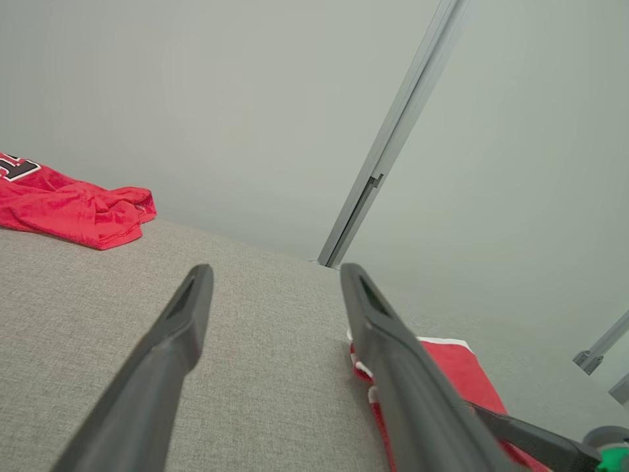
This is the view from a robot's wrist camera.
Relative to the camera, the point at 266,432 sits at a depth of 8.8 inches.
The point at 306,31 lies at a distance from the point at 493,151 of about 19.7 inches.
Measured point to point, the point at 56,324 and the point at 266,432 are 6.8 inches apart.
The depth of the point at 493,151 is 30.9 inches.
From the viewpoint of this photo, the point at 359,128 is 27.8 inches away.
